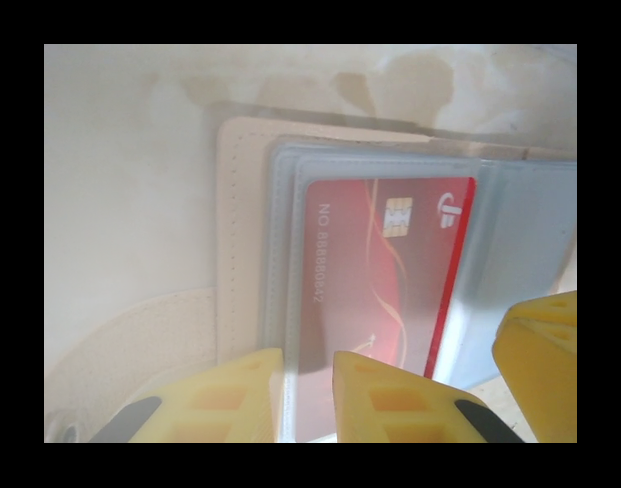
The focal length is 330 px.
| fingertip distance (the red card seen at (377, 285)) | 3.1 cm. |
